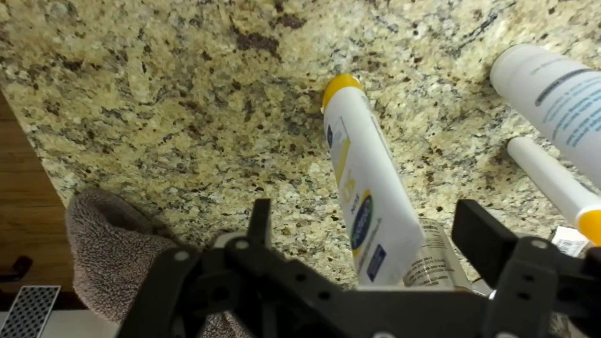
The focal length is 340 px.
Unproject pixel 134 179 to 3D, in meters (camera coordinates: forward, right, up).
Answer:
(0.287, -0.138, -0.007)

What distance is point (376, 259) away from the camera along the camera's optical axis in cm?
13.8

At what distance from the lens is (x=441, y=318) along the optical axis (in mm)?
85

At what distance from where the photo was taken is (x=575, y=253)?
0.354m

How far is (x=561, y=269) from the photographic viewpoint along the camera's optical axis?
10.8 cm

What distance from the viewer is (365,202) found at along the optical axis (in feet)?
0.494

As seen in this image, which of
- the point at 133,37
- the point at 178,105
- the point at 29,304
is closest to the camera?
the point at 133,37

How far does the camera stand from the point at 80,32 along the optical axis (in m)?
0.215

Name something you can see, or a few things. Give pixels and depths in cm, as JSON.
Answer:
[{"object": "counter", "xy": [164, 117], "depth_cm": 25.3}, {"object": "white tube", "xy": [368, 179], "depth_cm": 14.9}]

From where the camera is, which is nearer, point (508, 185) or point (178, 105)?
point (178, 105)

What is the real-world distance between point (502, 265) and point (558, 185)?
5.68 inches

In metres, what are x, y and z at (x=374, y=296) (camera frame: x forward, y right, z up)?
(0.091, 0.020, -0.033)

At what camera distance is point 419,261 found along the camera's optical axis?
29.8 centimetres

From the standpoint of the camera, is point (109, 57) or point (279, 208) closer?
point (109, 57)

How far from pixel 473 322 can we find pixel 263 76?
0.641 feet

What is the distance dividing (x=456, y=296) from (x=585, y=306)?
0.055 metres

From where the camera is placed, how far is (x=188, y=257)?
0.351ft
